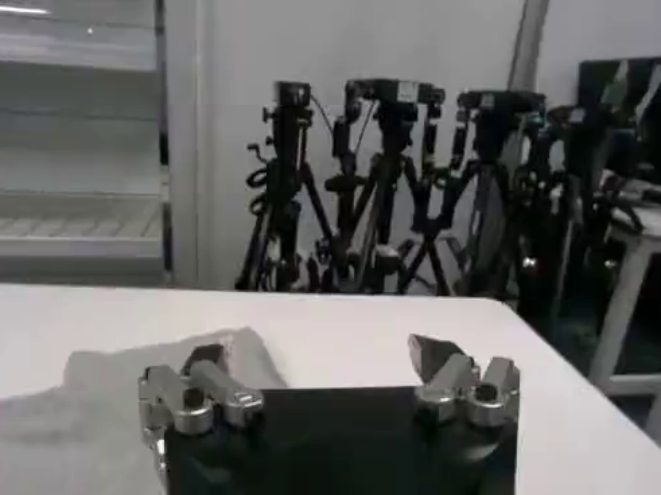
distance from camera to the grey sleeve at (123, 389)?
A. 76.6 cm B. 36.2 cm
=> B. 36.2 cm
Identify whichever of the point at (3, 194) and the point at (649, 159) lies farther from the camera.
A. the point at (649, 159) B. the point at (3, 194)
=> A. the point at (649, 159)
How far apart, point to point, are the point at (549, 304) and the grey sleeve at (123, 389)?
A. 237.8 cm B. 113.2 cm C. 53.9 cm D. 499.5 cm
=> B. 113.2 cm
